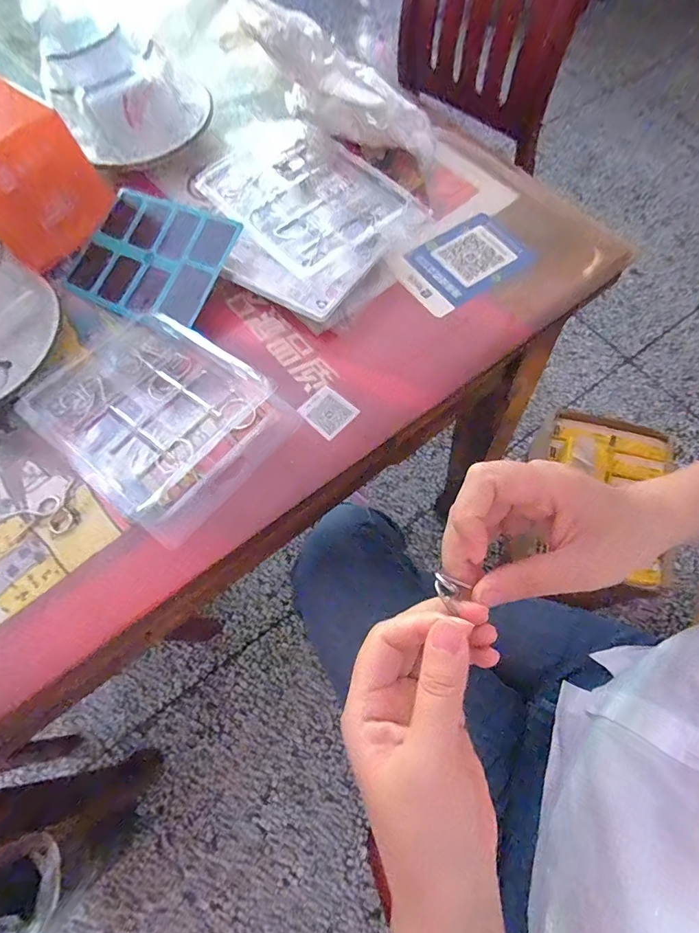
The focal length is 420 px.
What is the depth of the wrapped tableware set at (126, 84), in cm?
41.3
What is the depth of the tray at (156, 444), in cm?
32.1
